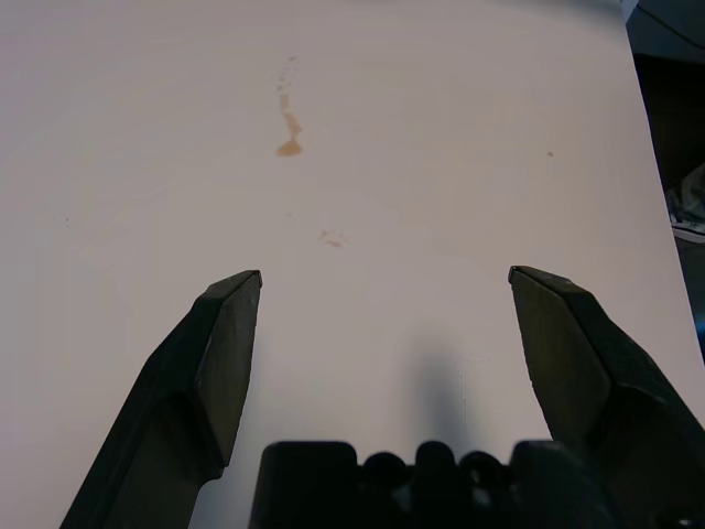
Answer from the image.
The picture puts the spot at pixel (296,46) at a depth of 36.4 cm.
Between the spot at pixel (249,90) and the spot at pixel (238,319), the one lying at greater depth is the spot at pixel (249,90).
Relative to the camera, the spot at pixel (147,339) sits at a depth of 18.5 cm.
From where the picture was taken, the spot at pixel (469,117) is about 31.8 cm away.
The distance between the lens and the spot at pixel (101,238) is 21.7 cm.
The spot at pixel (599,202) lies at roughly 26.9 cm from the camera.
